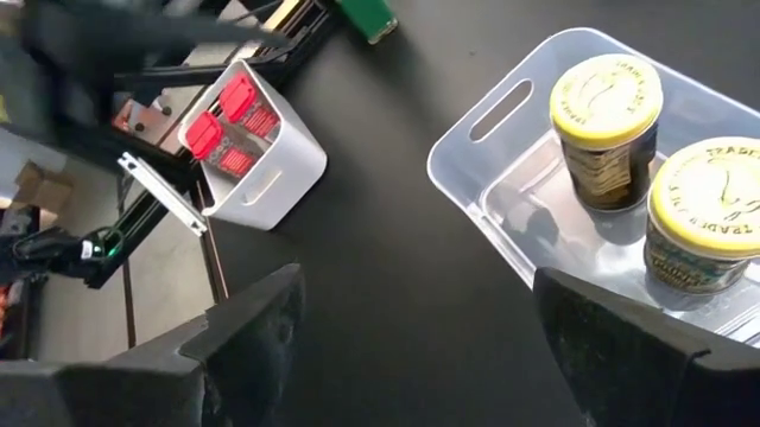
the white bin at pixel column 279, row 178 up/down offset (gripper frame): down 47 mm
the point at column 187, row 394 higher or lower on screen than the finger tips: lower
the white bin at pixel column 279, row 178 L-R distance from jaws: left 119 mm
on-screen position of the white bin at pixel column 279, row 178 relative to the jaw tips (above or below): above
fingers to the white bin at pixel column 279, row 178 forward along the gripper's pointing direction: 288 mm
